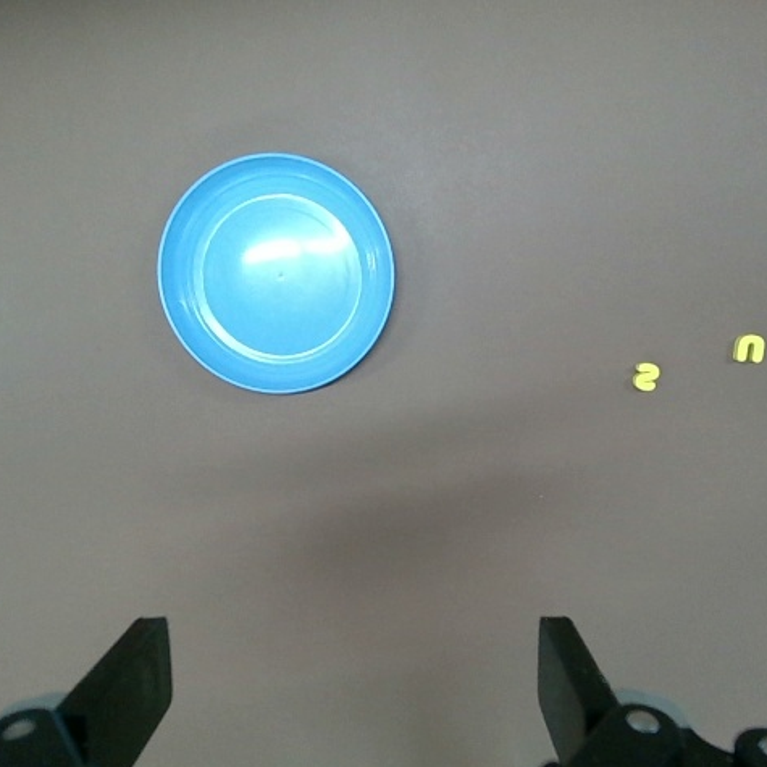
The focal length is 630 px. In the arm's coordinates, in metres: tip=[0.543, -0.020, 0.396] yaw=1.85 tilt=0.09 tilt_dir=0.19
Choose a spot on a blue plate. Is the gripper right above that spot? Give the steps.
Blue plate: at (273, 257)
Where the gripper would land: (387, 384)
Error right in the image ~ -0.094 m
Error up in the image ~ 0.112 m
Image right, in the arm's axes = (cos(yaw), sin(yaw)) = (cos(1.85), sin(1.85)) = (-0.276, 0.961)
Image up, in the arm's axes = (-sin(yaw), cos(yaw)) = (-0.961, -0.276)
Move = error right * image right + error up * image up = -0.094 * (-0.276, 0.961) + 0.112 * (-0.961, -0.276) = (-0.082, -0.121) m
New position = tip + move = (0.543, -0.020) + (-0.082, -0.121) = (0.461, -0.141) m
Length of the move = sqrt((-0.082)**2 + (-0.121)**2) = 0.146 m
Lined up (within 0.02 m)? 0.146 >= 0.02, so no
